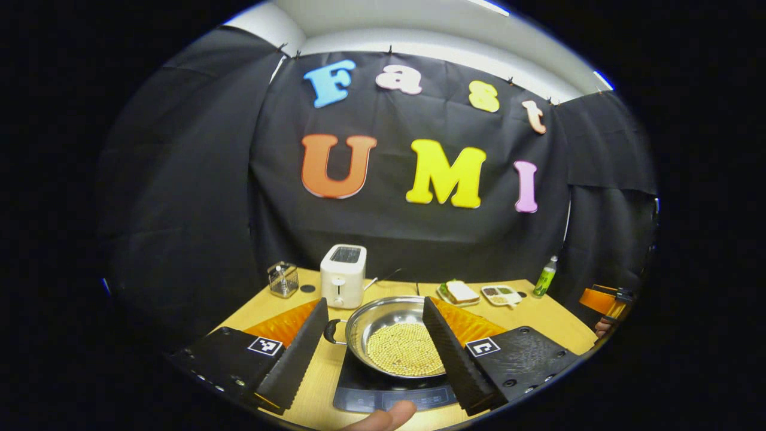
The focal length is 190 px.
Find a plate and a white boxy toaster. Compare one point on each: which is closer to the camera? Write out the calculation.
Plate: at (466, 304), depth ≈ 52.8 cm
White boxy toaster: at (343, 275), depth ≈ 47.0 cm
Compare the depths: 47.0 < 52.8
Closer to the camera: white boxy toaster
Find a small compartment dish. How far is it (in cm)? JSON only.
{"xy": [501, 294], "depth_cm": 56.4}
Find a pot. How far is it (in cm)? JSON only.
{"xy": [392, 336], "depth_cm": 32.5}
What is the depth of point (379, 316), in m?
0.361
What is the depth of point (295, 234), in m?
0.757
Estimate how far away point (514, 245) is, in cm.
75.9
